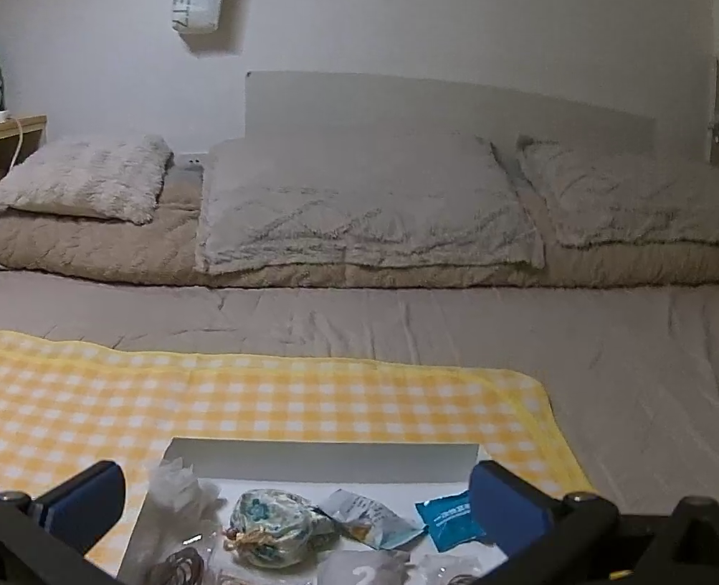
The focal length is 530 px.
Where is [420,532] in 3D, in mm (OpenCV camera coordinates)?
(60, 219, 456)

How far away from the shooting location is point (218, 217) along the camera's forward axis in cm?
104.4

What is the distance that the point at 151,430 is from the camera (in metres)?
0.590

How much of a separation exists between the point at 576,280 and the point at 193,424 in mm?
851

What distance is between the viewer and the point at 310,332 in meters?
0.860

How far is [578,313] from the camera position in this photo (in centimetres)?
97.8

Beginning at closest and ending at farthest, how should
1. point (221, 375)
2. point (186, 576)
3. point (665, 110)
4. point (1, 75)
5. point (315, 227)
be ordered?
point (186, 576), point (221, 375), point (315, 227), point (1, 75), point (665, 110)

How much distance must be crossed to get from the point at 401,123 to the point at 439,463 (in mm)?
1028

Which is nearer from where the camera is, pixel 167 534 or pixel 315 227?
pixel 167 534

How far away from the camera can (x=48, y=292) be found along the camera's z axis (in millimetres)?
918

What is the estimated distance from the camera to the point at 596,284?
3.619 ft

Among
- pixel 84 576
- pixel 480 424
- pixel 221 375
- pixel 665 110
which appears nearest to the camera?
pixel 84 576

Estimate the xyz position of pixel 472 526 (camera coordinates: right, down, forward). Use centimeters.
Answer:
(11.0, 21.6, 45.9)

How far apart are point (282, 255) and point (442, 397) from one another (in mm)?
471

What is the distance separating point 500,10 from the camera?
1.253 metres

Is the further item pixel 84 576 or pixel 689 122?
pixel 689 122

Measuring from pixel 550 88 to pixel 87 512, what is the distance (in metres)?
1.508

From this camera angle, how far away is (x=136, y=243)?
1.014 m

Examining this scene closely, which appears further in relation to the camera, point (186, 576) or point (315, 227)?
point (315, 227)

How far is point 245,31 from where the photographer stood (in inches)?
48.53

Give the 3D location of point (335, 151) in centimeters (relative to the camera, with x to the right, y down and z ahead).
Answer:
(-5.3, -33.0, 121.7)

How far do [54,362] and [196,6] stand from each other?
0.892 m

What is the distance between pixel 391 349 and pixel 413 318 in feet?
0.428
